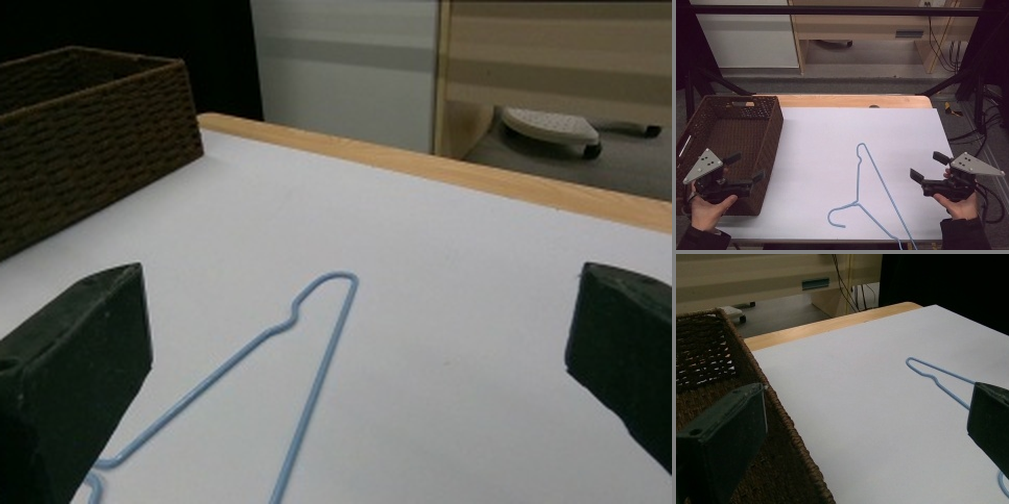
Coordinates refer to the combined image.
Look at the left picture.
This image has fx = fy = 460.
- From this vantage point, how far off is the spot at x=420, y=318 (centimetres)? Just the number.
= 32.9
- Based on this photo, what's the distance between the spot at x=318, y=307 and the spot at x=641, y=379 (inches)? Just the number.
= 10.8
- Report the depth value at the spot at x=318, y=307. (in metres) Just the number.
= 0.344
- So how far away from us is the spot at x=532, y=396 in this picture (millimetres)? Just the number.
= 272
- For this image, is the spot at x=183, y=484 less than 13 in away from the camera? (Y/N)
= Y.
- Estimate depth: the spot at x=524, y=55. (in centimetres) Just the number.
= 131.5
